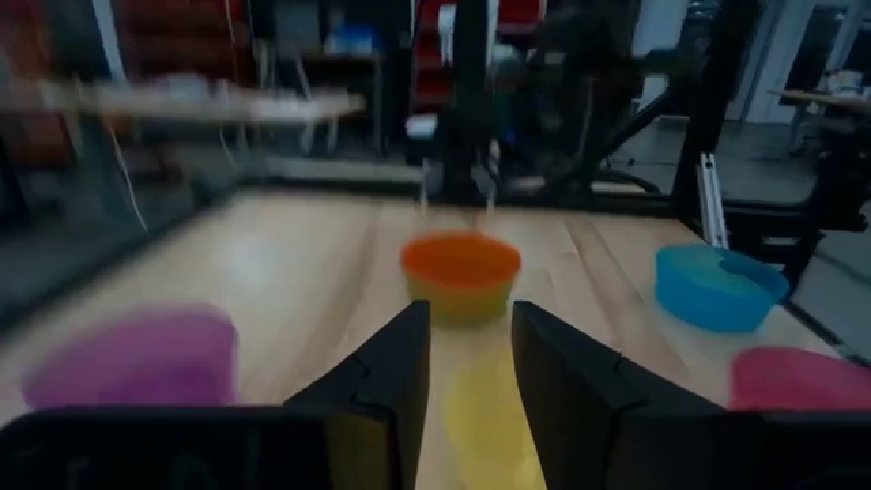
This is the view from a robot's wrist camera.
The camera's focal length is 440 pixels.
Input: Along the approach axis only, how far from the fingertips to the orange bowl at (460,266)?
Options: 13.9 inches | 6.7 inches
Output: 13.9 inches
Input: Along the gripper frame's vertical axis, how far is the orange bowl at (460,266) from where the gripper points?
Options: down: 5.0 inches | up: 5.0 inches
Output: down: 5.0 inches
